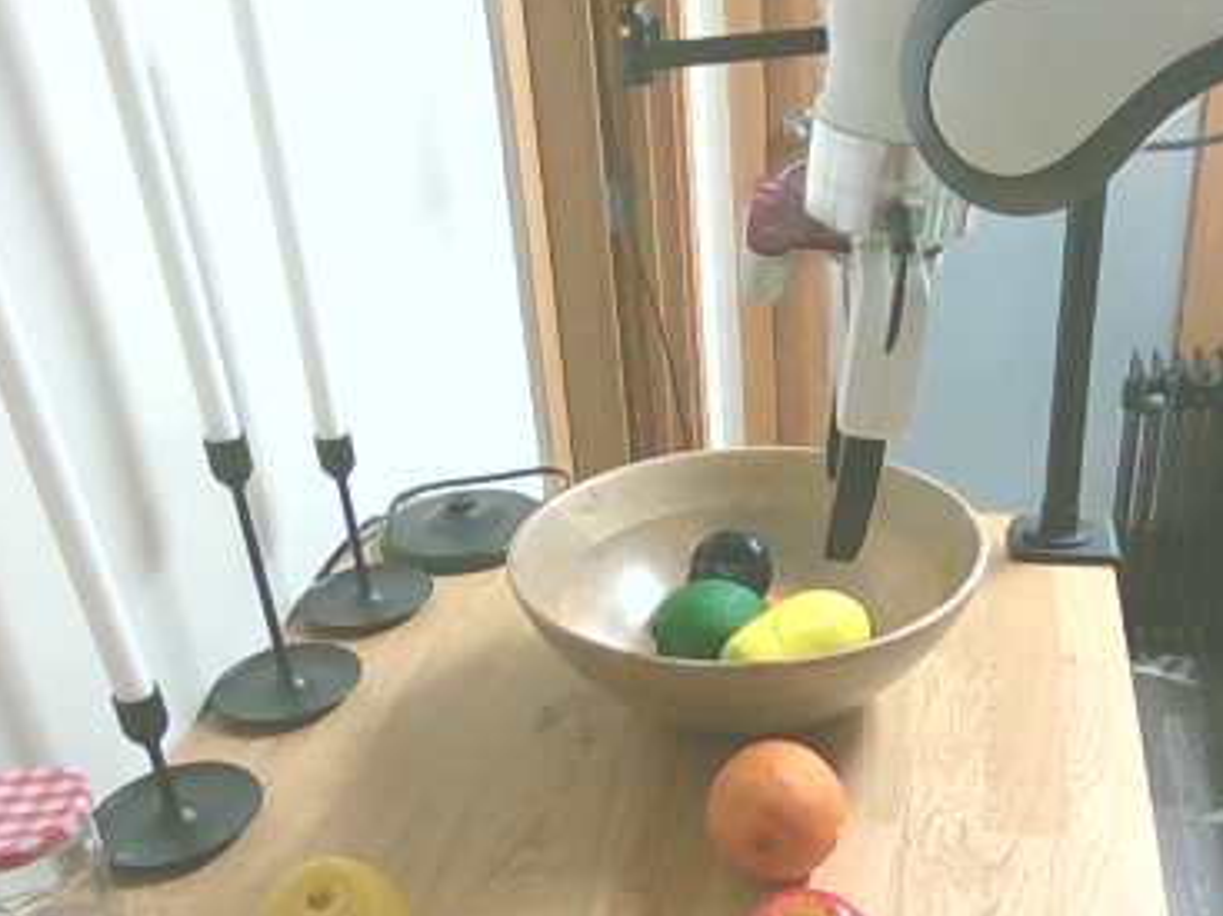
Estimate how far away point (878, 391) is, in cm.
60.6
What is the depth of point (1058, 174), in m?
0.48
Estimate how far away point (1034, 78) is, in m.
0.47
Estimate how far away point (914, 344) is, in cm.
59.4
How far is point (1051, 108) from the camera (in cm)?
46.8
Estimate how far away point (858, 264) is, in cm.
60.4
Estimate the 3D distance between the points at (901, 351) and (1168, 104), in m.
0.16
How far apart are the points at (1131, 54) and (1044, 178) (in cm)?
5.0
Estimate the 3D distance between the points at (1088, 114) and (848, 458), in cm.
23.4
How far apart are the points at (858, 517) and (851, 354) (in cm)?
12.4
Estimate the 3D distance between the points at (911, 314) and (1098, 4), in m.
0.16
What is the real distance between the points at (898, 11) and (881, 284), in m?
0.11
